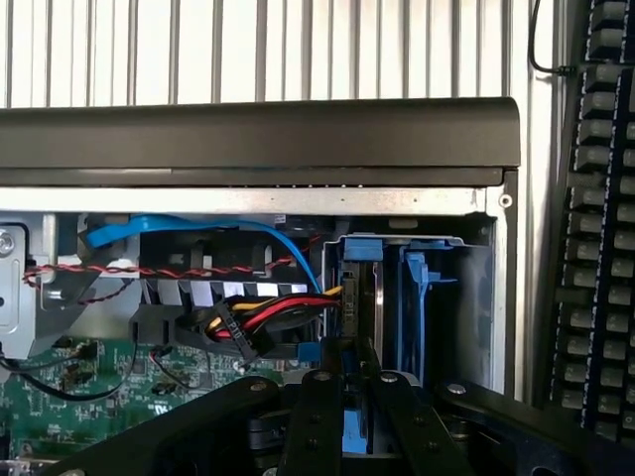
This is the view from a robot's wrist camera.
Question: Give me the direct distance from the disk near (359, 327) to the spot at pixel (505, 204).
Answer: 3.1 in.

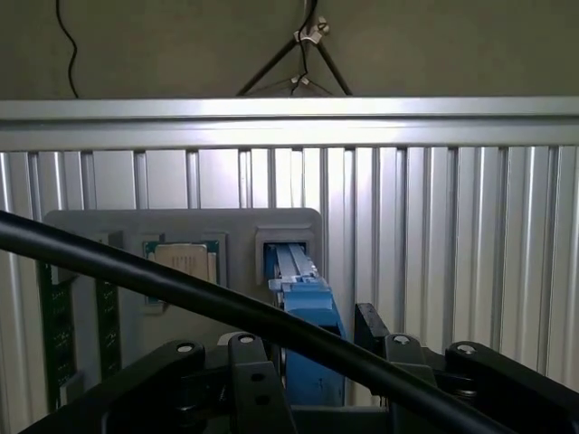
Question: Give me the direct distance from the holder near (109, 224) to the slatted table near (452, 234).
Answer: 10.3 in.

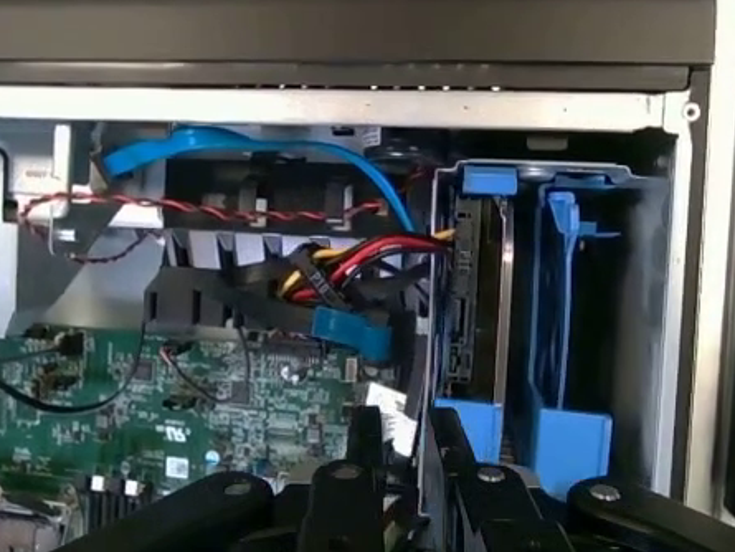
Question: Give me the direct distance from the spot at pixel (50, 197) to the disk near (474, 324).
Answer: 5.9 in.

